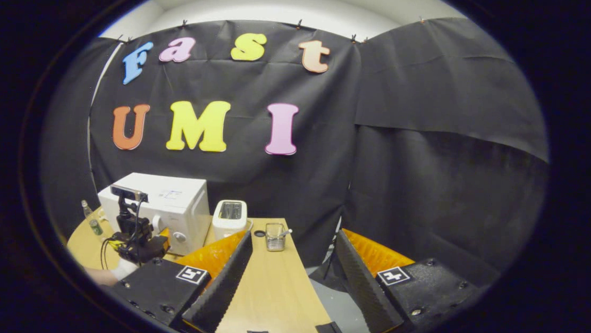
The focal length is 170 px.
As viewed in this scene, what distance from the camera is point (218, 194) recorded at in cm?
90.6

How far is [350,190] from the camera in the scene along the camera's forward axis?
1.019 meters

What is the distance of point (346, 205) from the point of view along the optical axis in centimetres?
104.6

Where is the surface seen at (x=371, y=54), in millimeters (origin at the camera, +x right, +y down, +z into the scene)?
(482, -787, 742)

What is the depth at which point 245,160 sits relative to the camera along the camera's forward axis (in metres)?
0.899

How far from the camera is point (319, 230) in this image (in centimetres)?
111.8

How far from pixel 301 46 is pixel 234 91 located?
53.6 centimetres

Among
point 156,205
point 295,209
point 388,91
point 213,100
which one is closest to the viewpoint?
point 156,205

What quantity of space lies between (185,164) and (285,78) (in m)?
0.809

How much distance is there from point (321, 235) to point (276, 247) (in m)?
0.606

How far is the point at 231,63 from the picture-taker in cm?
76.0

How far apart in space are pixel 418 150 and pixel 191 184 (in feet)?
3.149

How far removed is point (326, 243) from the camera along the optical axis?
1.165 metres

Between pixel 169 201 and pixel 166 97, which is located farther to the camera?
pixel 166 97

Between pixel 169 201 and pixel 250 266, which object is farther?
pixel 250 266

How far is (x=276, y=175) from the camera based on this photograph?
3.148 feet

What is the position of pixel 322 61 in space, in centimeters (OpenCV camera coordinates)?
(17.8, -74.3, 85.7)
